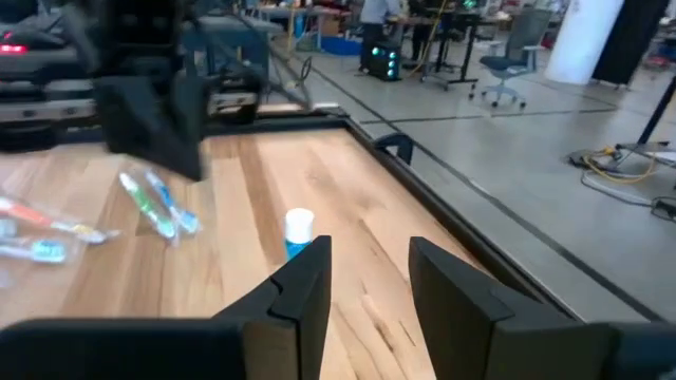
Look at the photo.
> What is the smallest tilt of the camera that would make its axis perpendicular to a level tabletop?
60°
